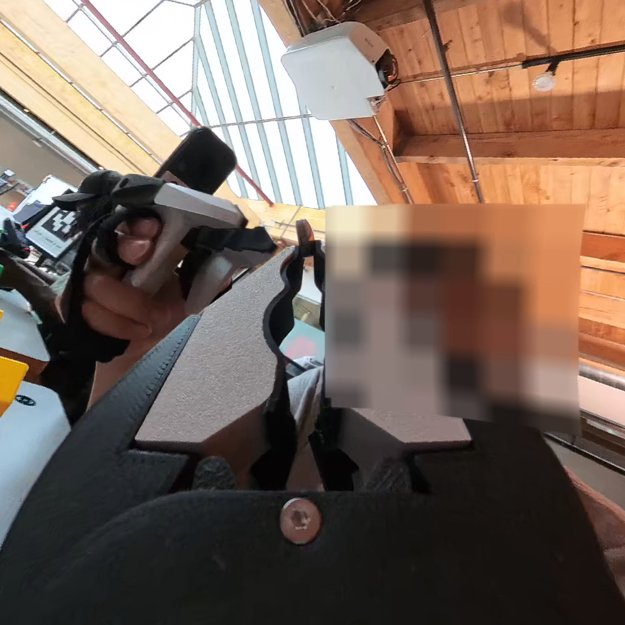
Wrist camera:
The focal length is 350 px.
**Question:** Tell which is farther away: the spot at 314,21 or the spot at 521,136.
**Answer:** The spot at 521,136

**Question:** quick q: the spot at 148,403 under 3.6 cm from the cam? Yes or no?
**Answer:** No

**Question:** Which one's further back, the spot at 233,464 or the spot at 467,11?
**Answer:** The spot at 467,11

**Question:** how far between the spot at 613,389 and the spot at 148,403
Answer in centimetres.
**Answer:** 570 cm

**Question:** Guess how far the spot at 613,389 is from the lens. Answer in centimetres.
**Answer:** 435 cm

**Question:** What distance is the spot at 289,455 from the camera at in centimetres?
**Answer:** 42 cm

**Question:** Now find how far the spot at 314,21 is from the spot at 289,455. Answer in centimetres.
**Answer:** 284 cm

